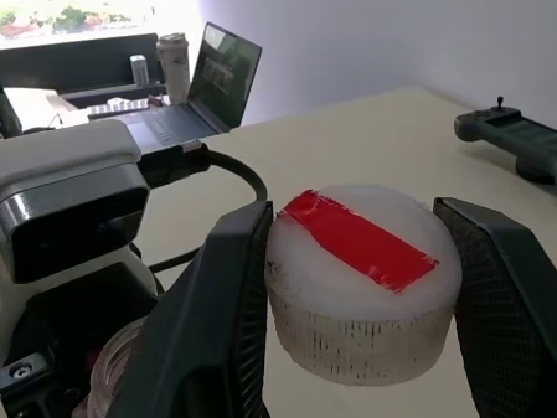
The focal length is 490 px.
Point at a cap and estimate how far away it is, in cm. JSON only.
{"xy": [364, 283], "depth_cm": 8.2}
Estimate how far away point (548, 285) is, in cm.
6.8
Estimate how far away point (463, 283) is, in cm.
8.9
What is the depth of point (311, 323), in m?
0.083
